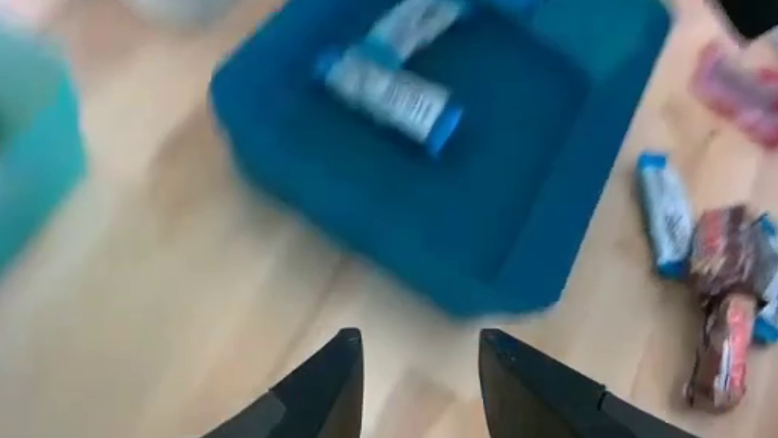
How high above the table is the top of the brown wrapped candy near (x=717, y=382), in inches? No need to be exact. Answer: 1
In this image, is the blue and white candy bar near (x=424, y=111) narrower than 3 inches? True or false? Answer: true
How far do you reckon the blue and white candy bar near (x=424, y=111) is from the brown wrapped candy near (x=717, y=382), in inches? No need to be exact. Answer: 9
